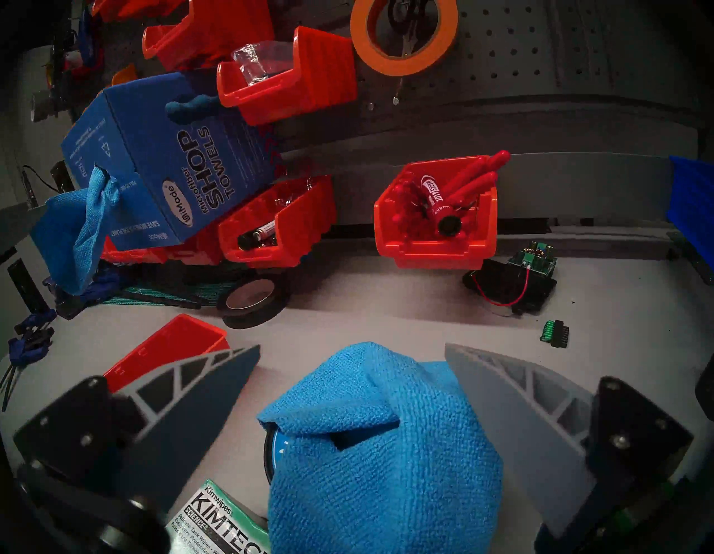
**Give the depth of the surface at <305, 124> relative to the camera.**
about 40.5 cm

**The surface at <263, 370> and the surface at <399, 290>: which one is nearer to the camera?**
the surface at <263, 370>

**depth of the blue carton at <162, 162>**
about 26.4 cm

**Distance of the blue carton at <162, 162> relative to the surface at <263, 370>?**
about 25.7 cm

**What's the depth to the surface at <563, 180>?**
about 28.8 cm

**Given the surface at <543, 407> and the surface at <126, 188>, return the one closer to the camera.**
the surface at <543, 407>

